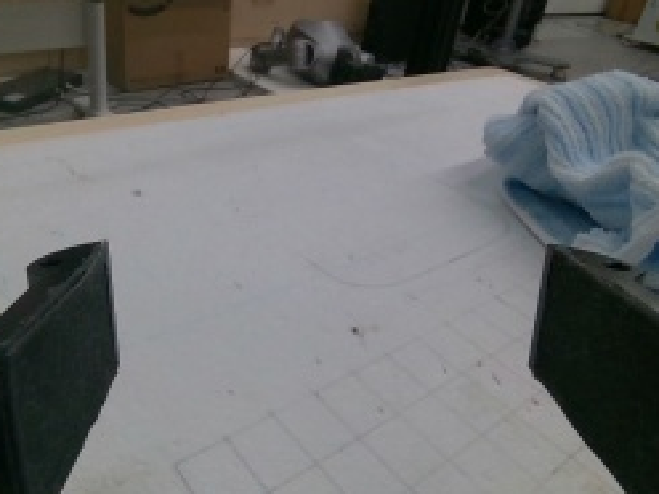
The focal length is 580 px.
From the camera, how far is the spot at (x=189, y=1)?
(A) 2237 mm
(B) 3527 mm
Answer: A
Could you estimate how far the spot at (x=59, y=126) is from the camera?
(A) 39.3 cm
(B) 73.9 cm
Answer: A
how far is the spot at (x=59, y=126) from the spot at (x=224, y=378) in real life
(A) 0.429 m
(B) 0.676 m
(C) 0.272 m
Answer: C
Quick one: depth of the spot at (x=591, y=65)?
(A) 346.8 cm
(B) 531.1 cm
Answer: A
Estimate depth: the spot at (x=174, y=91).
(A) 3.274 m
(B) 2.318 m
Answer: B
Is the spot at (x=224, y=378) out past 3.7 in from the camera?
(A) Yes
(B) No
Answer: A
